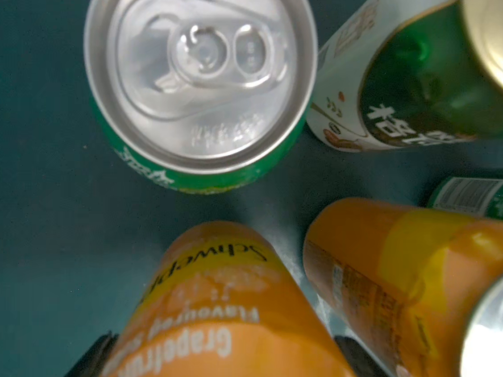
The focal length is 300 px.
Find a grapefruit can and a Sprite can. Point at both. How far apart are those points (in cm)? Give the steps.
Grapefruit can: at (500, 325), depth ≈ 8.1 cm
Sprite can: at (200, 41), depth ≈ 7.1 cm
Offset across the image ≈ 10.4 cm
Depth offset = 8.1 − 7.1 = 1.0 cm
Straight-line distance = √(offset across the image² + depth offset²) = √(10.4² + 1.0²) = 10.4 cm
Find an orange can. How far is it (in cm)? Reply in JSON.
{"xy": [227, 376], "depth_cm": 5.0}
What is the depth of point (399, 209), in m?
0.138
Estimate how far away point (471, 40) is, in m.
0.077
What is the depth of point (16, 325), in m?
0.180
